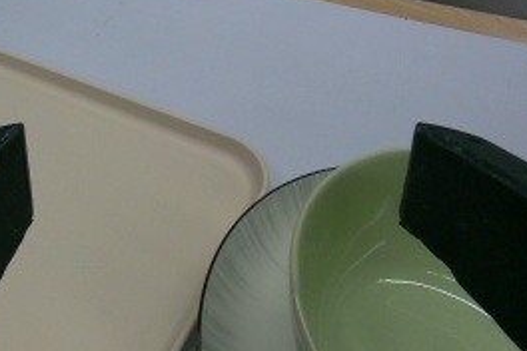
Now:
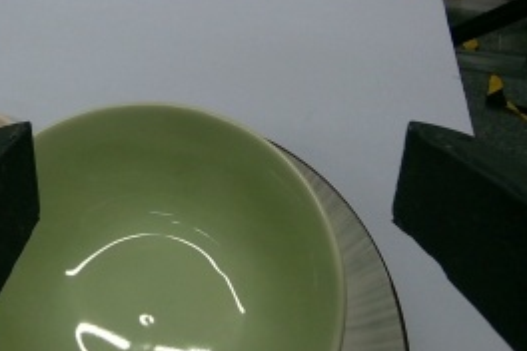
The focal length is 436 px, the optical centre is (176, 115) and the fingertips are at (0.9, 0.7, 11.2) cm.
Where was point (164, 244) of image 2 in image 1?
[420, 292]
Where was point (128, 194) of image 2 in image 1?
[399, 236]
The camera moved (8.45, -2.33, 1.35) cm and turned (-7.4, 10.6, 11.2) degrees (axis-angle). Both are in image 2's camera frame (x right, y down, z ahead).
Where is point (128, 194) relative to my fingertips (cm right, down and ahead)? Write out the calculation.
Match in image 1: (399, 236)
Lens distortion: small
Without the rotation = (399, 236) rotated by (7.4, -10.6, -11.2) degrees = (314, 137)
Parallax in x = 314 − 128 = 186 px
Pixels from centre = 314 − 176 = 138 px
Depth = (focal length × move right − pixels from centre × move ahead) ÷ parallax = (436 × 8.45 − 138 × 1.35) ÷ 186 = (3684.2 − 186.3) ÷ 186 = 3497.9 ÷ 186 = 18.8 cm
Right of the camera = (x − centre x) × depth ÷ focal length = (128 − 176) × 18.8 ÷ 436 = -2.1 cm
Down from the camera = (y − centre y) × depth ÷ focal length = (194 − 115) × 18.8 ÷ 436 = 3.4 cm
From the fingertips = (right, down, depth) − fingertips = (-2.1, 3.4, 18.8) − (0.9, 0.7, 11.2) = (-3.0, 2.7, 7.6) cm
Between the fingers? no
